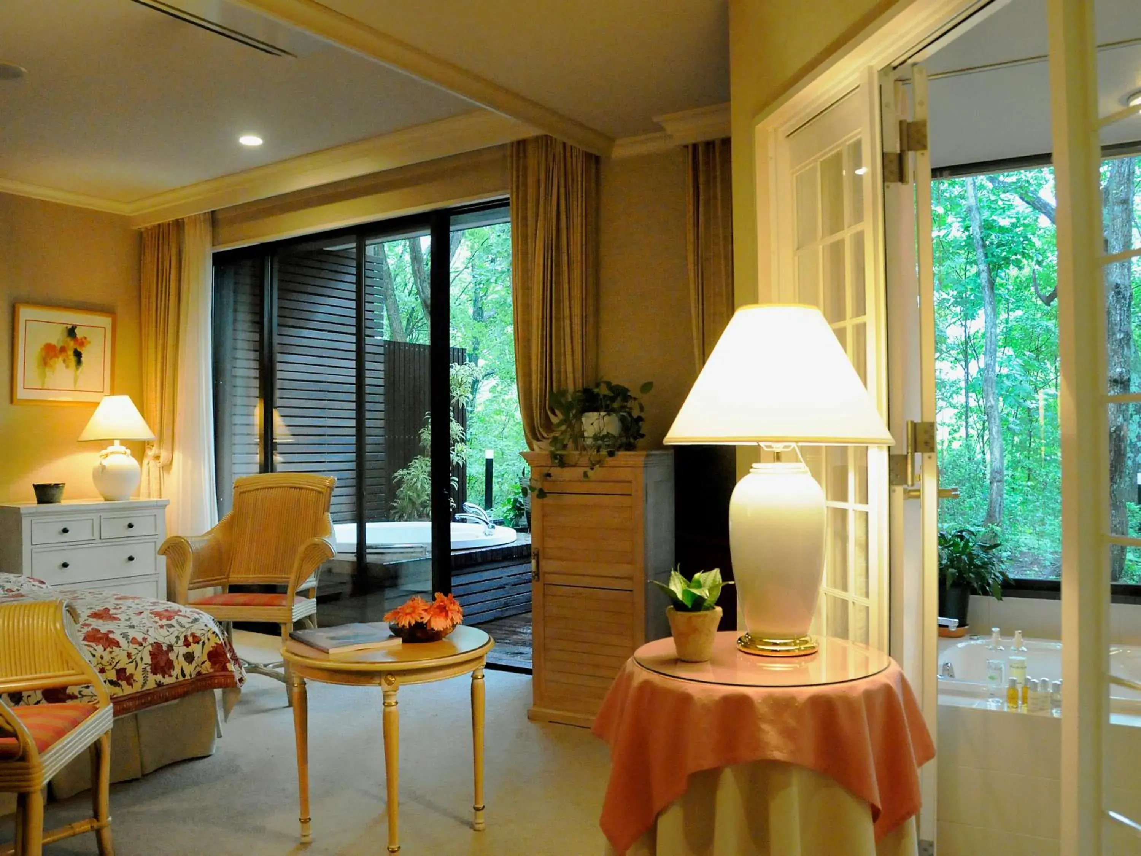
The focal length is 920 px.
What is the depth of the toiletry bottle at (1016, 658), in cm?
329.9
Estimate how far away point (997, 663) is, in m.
3.55
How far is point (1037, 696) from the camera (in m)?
2.67
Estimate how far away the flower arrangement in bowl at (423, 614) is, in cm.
268.9
